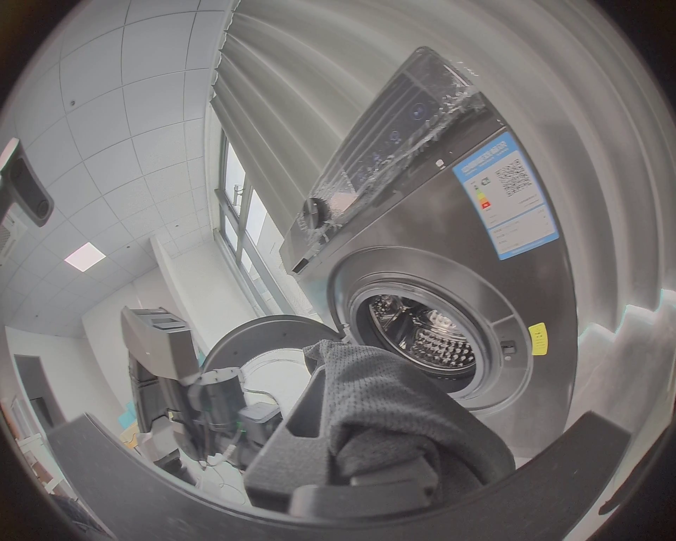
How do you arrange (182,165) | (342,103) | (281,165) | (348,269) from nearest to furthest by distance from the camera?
(348,269), (342,103), (281,165), (182,165)

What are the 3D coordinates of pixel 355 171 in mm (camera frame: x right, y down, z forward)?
(22, -134, 230)

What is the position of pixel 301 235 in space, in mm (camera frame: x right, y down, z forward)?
(-86, -80, 411)

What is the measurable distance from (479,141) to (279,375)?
52.9 centimetres

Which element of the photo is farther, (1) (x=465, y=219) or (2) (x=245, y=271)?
(2) (x=245, y=271)

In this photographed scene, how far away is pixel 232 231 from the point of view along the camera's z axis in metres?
3.17

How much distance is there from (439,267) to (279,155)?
1085 millimetres

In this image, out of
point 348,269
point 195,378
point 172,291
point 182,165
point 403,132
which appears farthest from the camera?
point 172,291

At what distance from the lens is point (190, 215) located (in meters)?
2.62

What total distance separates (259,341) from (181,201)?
3.17 m

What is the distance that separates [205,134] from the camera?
5.165ft

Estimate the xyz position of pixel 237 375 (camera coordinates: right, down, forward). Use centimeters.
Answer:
(-11.3, 11.8, 17.1)

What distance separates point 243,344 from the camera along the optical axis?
38.5 centimetres

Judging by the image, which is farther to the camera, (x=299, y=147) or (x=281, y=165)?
(x=281, y=165)

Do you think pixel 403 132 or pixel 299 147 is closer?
pixel 403 132

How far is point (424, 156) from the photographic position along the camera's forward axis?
6.35 inches

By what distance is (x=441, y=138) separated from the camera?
0.461ft

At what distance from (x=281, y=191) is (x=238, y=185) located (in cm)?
139.3

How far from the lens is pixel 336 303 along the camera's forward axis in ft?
1.52

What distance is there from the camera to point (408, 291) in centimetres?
27.3

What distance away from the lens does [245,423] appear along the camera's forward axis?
0.404 feet

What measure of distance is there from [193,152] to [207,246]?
92.28 inches

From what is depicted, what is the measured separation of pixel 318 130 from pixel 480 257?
0.87 meters
